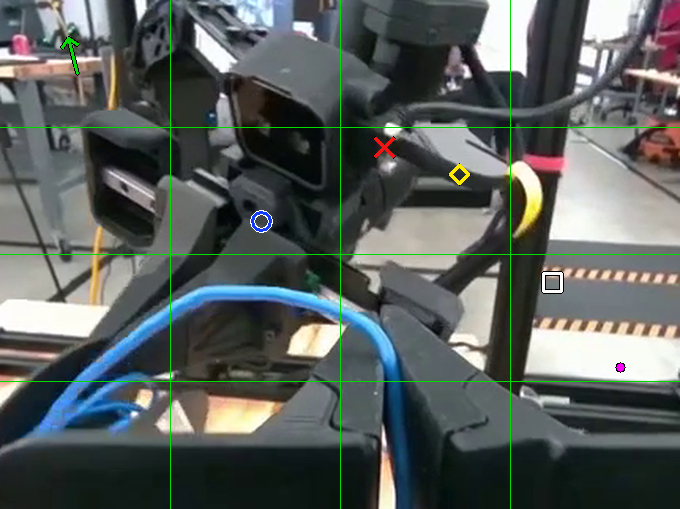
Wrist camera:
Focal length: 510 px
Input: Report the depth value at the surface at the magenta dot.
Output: About 70.1 in from the camera.
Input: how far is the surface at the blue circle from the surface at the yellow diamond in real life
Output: My estimate is 3.2 in.
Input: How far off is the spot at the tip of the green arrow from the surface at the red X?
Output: approx 130.8 in
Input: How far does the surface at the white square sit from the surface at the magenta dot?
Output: About 25.5 in.
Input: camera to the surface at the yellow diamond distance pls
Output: 8.0 in.
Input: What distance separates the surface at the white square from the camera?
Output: It's roughly 93.4 in from the lens.
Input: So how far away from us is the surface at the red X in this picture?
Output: Roughly 7.7 in.
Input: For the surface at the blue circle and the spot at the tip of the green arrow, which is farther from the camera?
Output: I think the spot at the tip of the green arrow.
